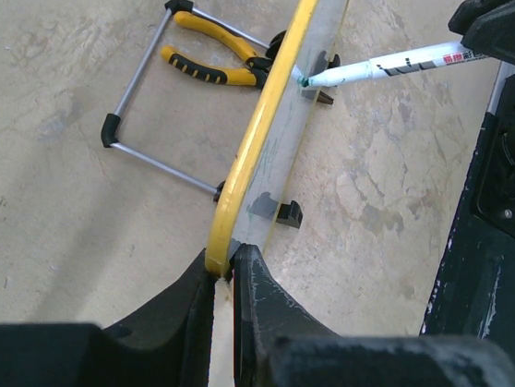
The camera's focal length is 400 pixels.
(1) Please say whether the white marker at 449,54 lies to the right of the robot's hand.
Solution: yes
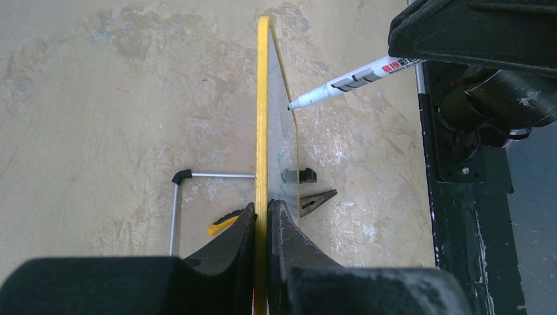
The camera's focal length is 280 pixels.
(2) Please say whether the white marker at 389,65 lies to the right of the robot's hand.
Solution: yes
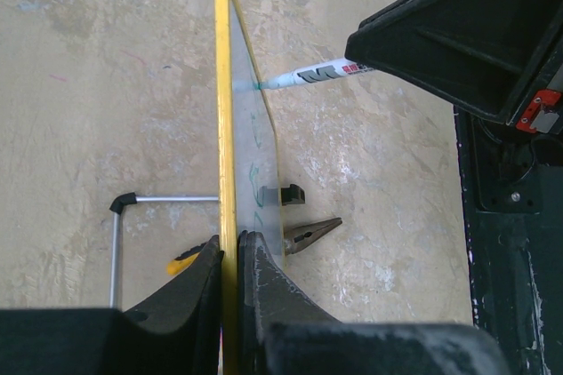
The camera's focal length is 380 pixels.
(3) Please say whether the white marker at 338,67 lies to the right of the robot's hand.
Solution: yes
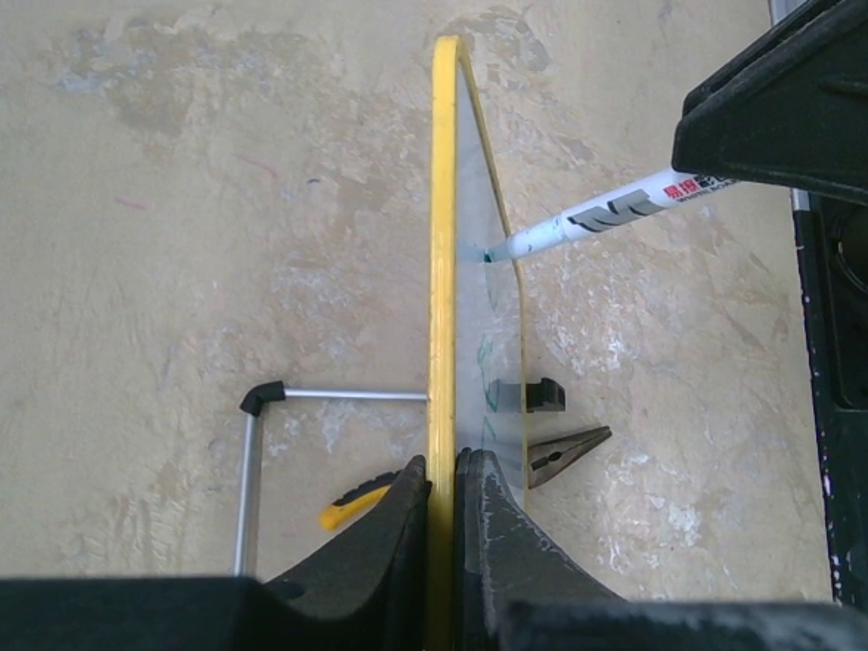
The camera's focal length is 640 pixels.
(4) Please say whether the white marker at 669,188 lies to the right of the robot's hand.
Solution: yes
